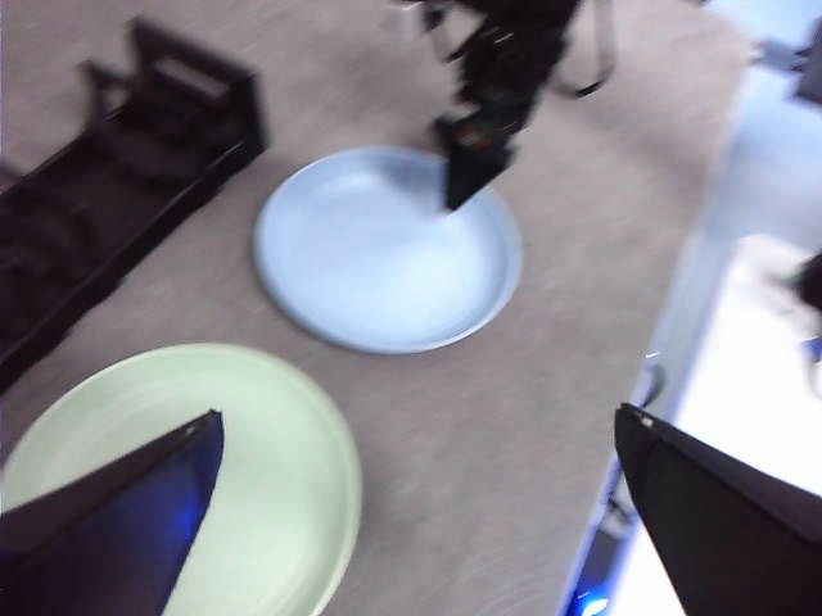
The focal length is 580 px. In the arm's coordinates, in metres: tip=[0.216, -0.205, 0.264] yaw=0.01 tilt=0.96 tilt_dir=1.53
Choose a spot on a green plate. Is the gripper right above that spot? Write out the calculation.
Green plate: pixel (272, 548)
Spot straight below the gripper: (388, 598)
Error right in the image ≈ -0.070 m
Error up in the image ≈ 0.025 m
Image right, in the arm's axes = (cos(yaw), sin(yaw)) = (cos(0.01), sin(0.01)) = (1.000, 0.010)
Image up, in the arm's axes = (-sin(yaw), cos(yaw)) = (-0.010, 1.000)
Move = error right × image right + error up × image up = -0.070 × (1.000, 0.010) + 0.025 × (-0.010, 1.000) = (-0.070, 0.024) m
Target = tip + move = (0.216, -0.205) + (-0.070, 0.024) = (0.146, -0.181) m
Distance to move = √((-0.070)² + 0.024²) = 0.074 m
Lined up (within 0.02 m)? 0.074 ≥ 0.02, so no
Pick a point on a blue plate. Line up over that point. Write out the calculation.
Blue plate: pixel (364, 257)
Spot straight below the gripper: (388, 598)
Error right in the image ≈ -0.028 m
Error up in the image ≈ 0.245 m
Image right, in the arm's axes = (cos(yaw), sin(yaw)) = (cos(0.01), sin(0.01)) = (1.000, 0.010)
Image up, in the arm's axes = (-sin(yaw), cos(yaw)) = (-0.010, 1.000)
Move = error right × image right + error up × image up = -0.028 × (1.000, 0.010) + 0.245 × (-0.010, 1.000) = (-0.030, 0.245) m
Target = tip + move = (0.216, -0.205) + (-0.030, 0.245) = (0.186, 0.040) m
Distance to move = √((-0.030)² + 0.245²) = 0.247 m
Lined up before the move (within 0.02 m)? 0.247 ≥ 0.02, so no
